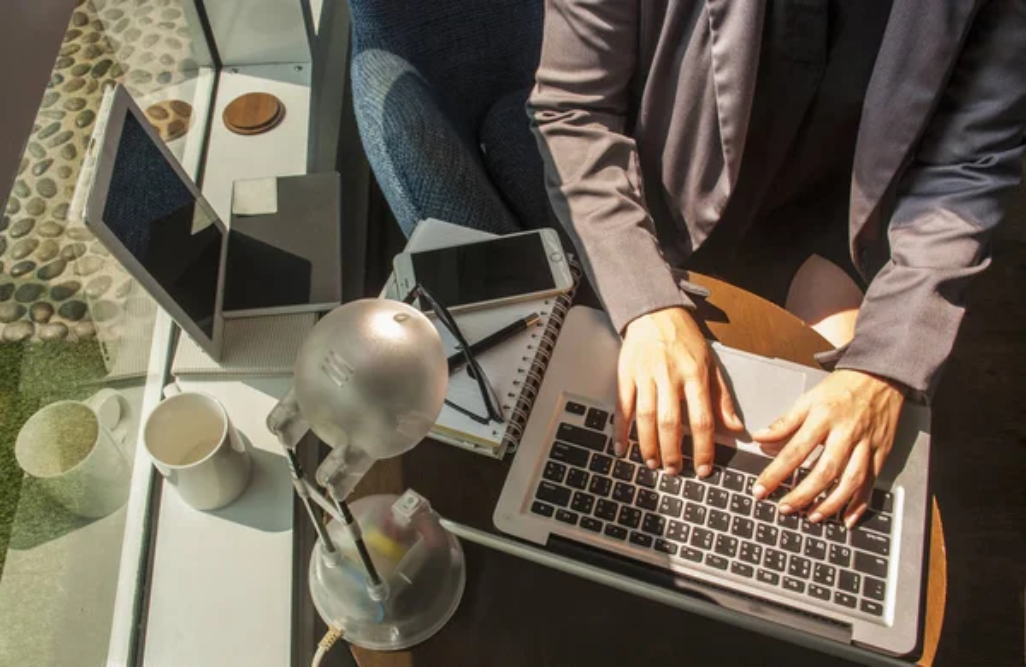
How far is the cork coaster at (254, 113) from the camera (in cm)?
139.4
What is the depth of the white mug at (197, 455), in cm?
90.8
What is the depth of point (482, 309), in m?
0.926
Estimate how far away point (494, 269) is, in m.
0.991
